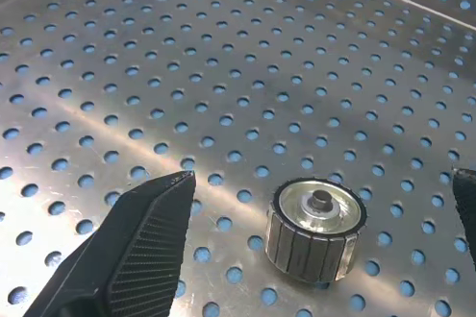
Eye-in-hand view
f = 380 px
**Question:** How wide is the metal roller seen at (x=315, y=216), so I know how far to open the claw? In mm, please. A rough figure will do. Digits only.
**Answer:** 34

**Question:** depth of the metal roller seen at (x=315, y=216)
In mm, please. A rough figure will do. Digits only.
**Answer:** 140

